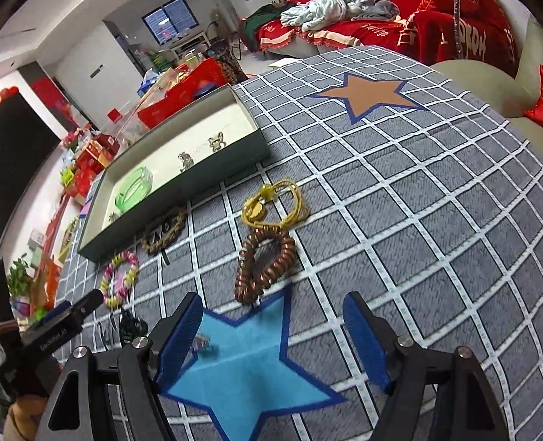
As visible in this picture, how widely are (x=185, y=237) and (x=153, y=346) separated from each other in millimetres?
156

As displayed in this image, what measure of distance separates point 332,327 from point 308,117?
0.766 feet

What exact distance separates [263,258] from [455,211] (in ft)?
0.515

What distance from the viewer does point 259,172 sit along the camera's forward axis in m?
0.226

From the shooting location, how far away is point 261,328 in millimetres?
141

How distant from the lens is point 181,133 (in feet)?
1.185

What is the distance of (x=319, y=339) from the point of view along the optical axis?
0.409ft

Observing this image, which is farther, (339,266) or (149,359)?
(339,266)

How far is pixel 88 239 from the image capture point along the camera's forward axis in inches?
10.33

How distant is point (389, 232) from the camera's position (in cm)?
14.7

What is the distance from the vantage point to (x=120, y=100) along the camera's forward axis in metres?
3.341

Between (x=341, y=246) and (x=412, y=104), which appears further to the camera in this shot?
(x=412, y=104)

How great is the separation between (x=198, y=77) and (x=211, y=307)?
81.8cm

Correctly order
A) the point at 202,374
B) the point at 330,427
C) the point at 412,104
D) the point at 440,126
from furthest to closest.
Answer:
the point at 412,104 → the point at 440,126 → the point at 202,374 → the point at 330,427

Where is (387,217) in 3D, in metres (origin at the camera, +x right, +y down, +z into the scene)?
(0.086, -0.003, 0.154)

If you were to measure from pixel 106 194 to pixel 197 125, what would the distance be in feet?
0.691

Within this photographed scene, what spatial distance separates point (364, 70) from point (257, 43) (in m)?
2.443

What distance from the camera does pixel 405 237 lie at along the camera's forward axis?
14.1cm

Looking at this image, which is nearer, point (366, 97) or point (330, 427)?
point (330, 427)

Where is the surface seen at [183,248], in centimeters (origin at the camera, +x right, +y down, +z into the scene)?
(-8.4, 2.6, 20.6)

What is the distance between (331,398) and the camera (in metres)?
0.100

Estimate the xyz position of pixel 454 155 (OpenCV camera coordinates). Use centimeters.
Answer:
(17.3, -6.6, 15.9)

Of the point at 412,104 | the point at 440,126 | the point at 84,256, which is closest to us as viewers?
the point at 440,126
